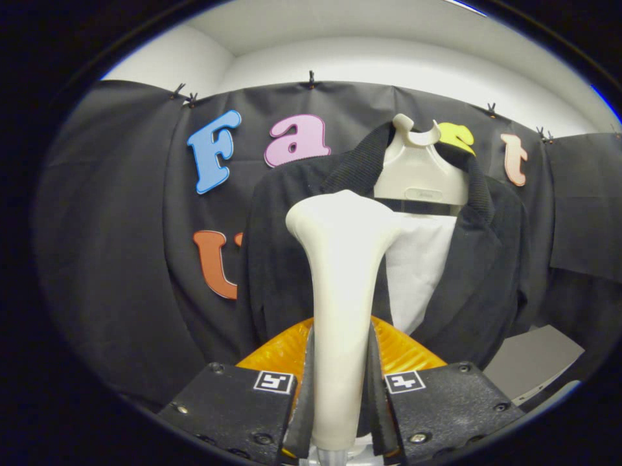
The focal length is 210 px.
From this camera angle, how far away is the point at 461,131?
21.57 inches

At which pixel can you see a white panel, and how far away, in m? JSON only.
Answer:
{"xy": [420, 266], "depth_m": 0.204}

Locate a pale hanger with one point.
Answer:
(420, 171)

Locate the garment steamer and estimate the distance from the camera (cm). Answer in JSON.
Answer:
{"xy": [342, 285], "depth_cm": 11.6}

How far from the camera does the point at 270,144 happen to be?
0.650 meters

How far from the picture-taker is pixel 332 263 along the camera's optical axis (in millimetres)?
121

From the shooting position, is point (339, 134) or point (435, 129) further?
point (339, 134)

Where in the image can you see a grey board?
(533,358)

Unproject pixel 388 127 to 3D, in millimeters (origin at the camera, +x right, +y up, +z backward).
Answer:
(91, 155, -223)

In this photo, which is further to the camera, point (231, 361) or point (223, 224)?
point (231, 361)

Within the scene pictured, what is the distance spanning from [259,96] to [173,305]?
3.251 feet

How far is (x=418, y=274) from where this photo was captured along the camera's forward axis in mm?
203

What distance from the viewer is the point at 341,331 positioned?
0.104 metres

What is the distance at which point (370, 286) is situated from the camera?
0.391 ft

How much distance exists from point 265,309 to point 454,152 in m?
0.331

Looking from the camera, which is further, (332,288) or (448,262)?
(448,262)

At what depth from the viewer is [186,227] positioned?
28.12 inches

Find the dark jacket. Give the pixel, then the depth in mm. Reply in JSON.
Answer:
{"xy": [287, 259], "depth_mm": 218}

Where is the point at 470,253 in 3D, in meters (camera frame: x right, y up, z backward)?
(0.173, -0.024, -0.183)

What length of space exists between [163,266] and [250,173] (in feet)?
1.745

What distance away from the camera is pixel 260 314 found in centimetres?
23.7

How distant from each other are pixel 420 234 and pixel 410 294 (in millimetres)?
76
